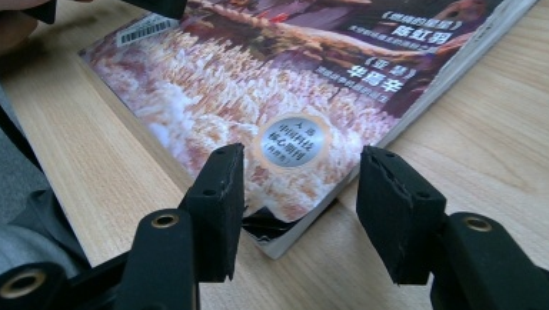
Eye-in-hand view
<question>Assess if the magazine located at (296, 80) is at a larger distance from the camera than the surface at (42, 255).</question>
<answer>No</answer>
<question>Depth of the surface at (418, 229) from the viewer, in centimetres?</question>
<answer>About 6.8 cm</answer>
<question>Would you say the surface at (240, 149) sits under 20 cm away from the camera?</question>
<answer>Yes</answer>
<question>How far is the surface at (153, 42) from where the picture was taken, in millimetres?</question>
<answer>About 187 mm</answer>
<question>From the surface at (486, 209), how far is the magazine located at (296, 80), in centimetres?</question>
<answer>About 9.0 cm</answer>
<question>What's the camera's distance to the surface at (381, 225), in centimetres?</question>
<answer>About 8.1 cm</answer>
